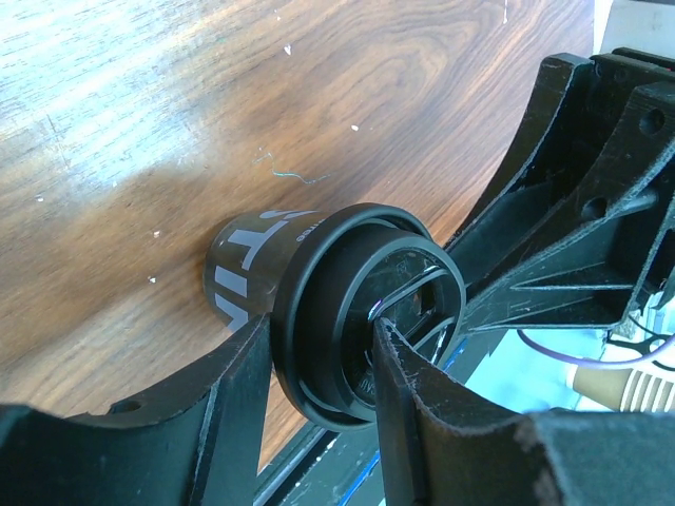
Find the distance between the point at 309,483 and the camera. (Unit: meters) 0.305 meters or so.
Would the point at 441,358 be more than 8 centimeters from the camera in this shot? Yes
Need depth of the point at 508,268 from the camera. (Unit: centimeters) About 17.0 centimeters from the camera.
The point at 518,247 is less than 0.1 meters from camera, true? No
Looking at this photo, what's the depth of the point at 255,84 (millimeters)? Approximately 209 millimeters.
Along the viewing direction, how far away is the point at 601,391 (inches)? It's 27.9 inches away.
